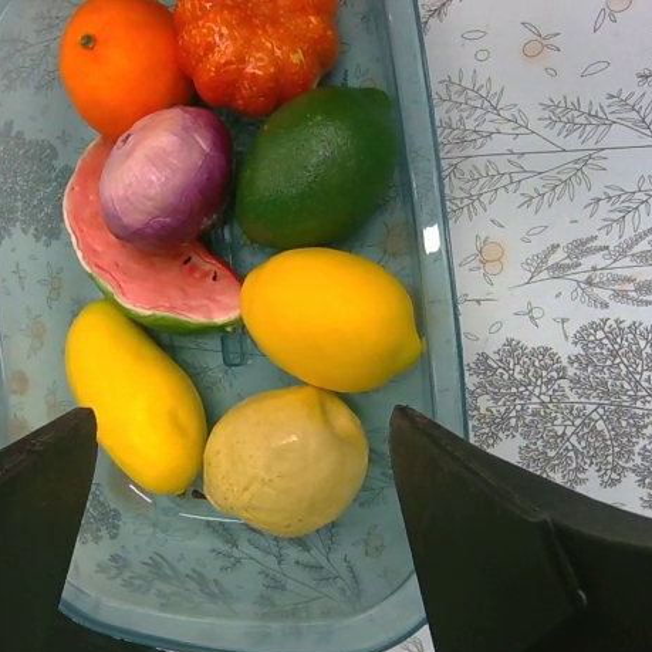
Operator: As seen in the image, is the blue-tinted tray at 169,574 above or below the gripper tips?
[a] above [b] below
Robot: b
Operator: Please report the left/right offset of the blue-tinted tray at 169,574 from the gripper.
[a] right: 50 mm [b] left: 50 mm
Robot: b
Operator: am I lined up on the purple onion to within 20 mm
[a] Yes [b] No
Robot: b
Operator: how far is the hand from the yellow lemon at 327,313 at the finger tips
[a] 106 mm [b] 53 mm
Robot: a
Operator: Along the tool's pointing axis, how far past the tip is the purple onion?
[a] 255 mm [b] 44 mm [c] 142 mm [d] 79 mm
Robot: c
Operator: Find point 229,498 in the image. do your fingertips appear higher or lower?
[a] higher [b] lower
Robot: a
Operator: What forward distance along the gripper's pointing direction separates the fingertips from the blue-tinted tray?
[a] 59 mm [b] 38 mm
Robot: b
